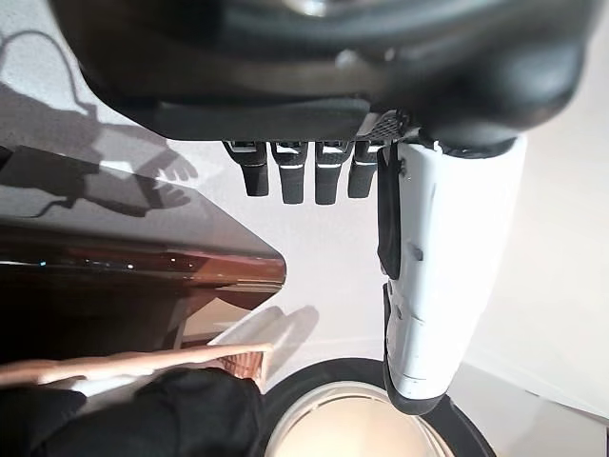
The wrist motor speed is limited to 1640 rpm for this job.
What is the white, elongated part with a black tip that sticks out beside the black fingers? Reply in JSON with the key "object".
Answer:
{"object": "robot hand thumb"}
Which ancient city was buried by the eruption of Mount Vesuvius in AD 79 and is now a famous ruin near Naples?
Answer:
Pompeii
Can you measure pixel (526, 415) to pixel (79, 326), in cm? Number only.
Answer:
150.2
Need to know if the spot seen at (162, 413) is further from the camera than pixel (378, 284). Answer yes or no.
Answer:
No.
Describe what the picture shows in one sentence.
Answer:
A black and white robot hand is seen up close over a pale surface, with its shadow, a shiny dark brown object, a black soft-looking item and a round object with a dark rim nearby.
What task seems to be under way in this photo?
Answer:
No clear task can be made out, as the robot hand is open and does not appear to be holding anything.
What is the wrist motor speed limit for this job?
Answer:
The wrist motor speed limit is 1640 rpm.
